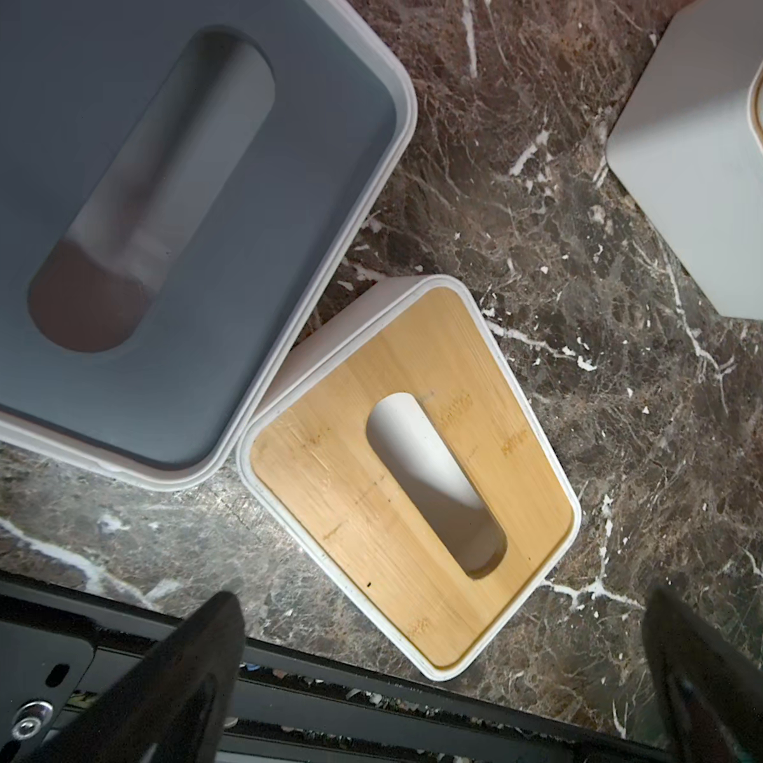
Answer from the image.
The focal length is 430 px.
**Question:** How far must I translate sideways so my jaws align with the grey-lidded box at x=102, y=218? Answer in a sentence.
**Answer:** The horizontal offset in the image from the tool tip to the grey-lidded box is 11.2 centimetres left.

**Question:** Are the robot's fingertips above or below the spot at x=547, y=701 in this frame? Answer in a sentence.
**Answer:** The robot's fingertips appear above the spot at x=547, y=701 in the frame.

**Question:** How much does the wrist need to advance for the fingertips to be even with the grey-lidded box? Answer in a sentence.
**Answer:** The along-axis distance from the fingertips to the grey-lidded box works out to 8.7 centimetres.

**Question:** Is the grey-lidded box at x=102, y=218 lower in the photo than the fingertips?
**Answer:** No.

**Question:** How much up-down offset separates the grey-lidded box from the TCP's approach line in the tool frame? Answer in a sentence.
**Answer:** In the end effector frame, the vertical misalignment between the approach axis and the grey-lidded box is 6.6 centimetres up.

